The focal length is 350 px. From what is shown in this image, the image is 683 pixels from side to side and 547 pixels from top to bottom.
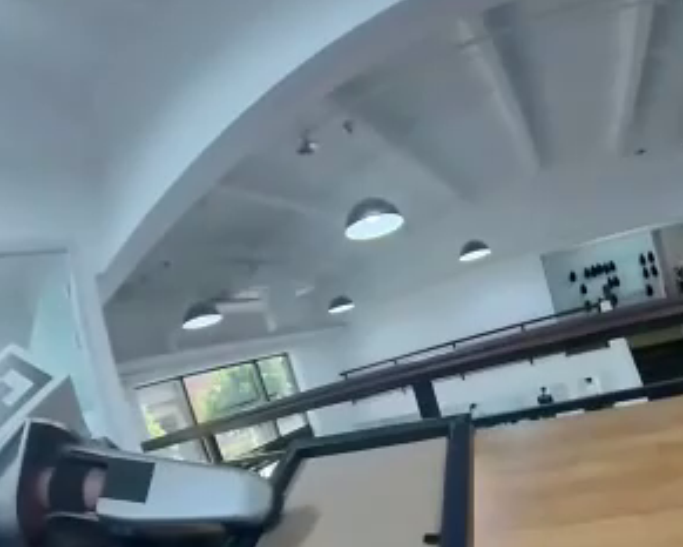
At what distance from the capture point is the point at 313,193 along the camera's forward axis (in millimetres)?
4566

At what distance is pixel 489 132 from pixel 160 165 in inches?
138.51

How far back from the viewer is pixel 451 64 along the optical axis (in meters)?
3.094

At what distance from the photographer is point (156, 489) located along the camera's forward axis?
5.19 inches

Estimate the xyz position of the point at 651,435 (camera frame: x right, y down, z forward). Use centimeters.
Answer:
(52.8, 25.0, 41.3)

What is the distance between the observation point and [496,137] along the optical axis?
4.149 meters

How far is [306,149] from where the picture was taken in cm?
324.6

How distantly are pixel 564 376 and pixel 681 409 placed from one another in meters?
4.711

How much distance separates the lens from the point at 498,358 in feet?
2.934

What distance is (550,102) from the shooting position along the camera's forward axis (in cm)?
361.2

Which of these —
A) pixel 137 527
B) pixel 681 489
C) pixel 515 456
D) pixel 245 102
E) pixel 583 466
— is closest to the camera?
pixel 137 527

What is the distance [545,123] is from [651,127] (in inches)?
58.90

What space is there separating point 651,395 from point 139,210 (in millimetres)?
2446

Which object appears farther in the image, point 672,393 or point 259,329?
point 259,329

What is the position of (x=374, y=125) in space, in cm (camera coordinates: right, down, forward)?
(27.9, -151.0, 375.6)

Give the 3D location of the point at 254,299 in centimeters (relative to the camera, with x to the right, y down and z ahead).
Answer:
(-125.1, 34.1, 536.0)

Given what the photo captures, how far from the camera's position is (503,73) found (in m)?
3.231

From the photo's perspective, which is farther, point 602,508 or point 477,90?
point 477,90

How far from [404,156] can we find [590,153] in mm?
2673

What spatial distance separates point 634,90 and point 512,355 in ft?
13.599

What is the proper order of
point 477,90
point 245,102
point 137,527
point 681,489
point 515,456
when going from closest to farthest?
point 137,527 < point 681,489 < point 515,456 < point 245,102 < point 477,90

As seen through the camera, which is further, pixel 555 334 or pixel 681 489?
pixel 555 334

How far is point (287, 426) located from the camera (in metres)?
6.356
